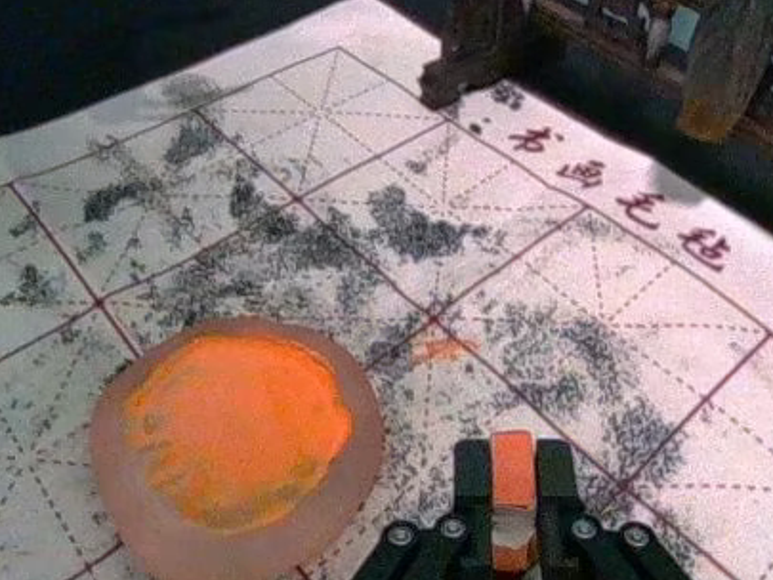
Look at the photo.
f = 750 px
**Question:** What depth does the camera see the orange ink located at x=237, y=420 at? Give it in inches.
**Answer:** 10.2 inches.

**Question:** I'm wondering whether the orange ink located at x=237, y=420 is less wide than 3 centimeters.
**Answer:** No.

